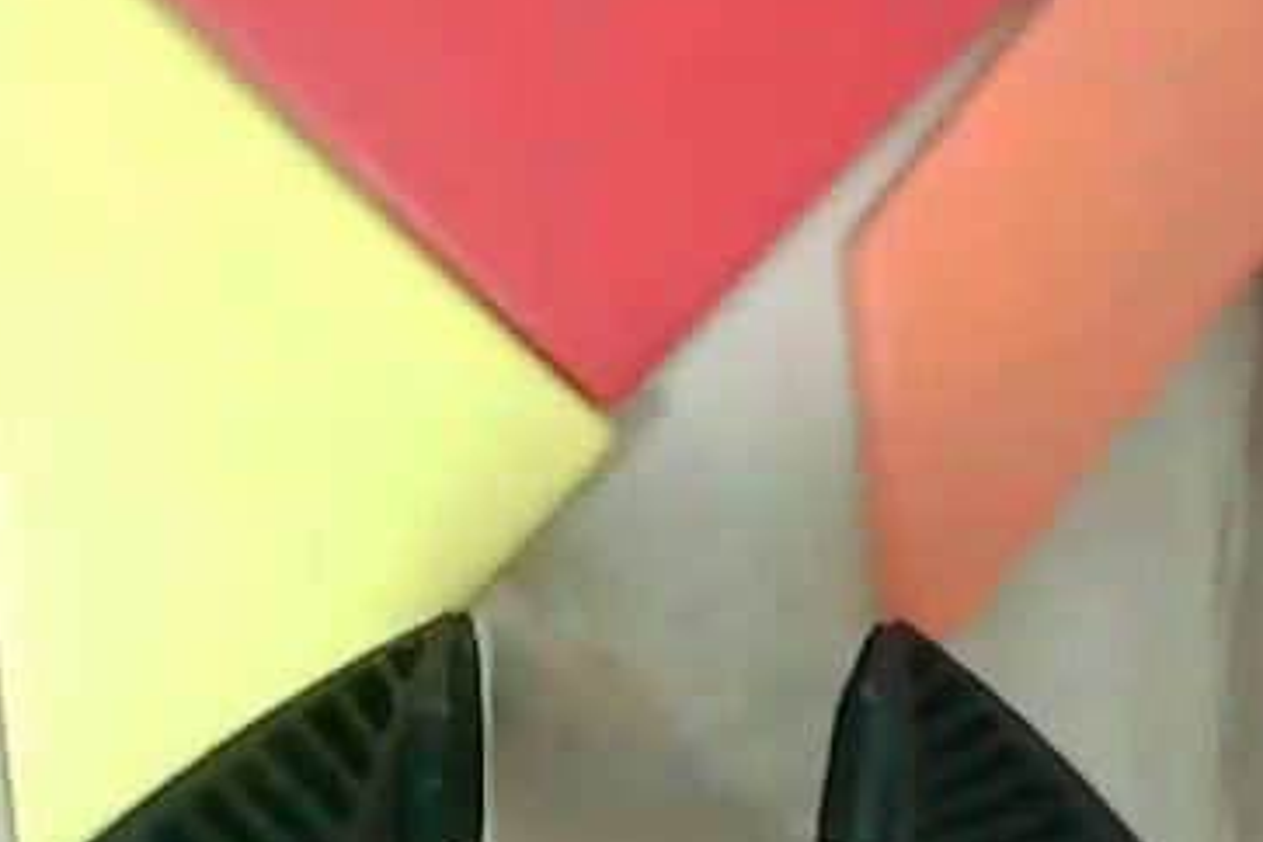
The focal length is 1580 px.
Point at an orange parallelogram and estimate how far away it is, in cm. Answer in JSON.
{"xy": [1076, 245], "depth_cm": 13.2}
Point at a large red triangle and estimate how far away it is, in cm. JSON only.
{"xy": [589, 1], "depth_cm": 12.9}
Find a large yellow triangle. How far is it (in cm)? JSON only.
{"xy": [189, 488], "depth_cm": 13.7}
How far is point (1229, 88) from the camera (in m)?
0.130
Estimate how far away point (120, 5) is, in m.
0.131
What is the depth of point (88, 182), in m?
0.133
